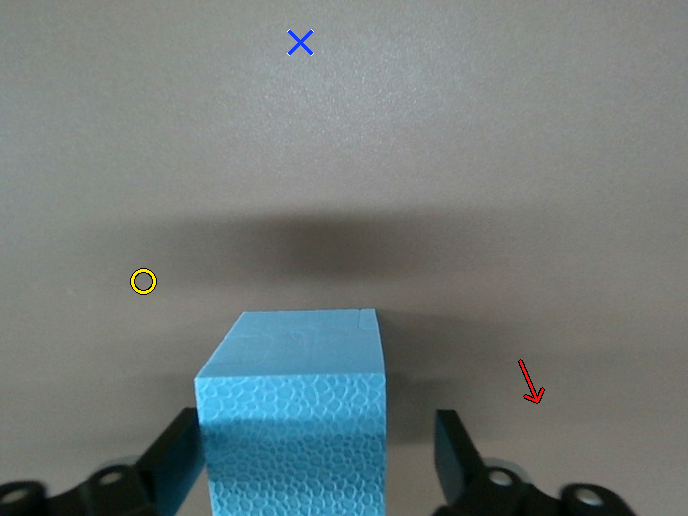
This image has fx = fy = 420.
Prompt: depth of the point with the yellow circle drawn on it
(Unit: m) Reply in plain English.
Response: The point with the yellow circle drawn on it sits about 0.180 m away.

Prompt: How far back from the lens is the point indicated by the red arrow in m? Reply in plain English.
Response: 0.195 m, roughly.

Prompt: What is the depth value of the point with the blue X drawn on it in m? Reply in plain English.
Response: That's 0.155 m.

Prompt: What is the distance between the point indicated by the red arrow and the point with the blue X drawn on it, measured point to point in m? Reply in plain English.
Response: I'd say 0.187 m.

